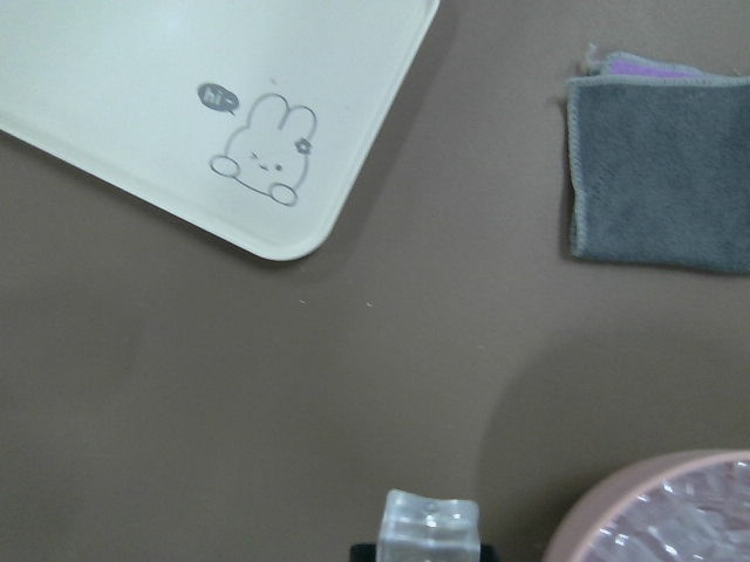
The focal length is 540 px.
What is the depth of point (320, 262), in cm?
34.2
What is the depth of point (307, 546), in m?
0.330
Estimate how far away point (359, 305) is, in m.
0.340
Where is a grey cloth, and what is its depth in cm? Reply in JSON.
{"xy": [662, 170], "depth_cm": 33.6}
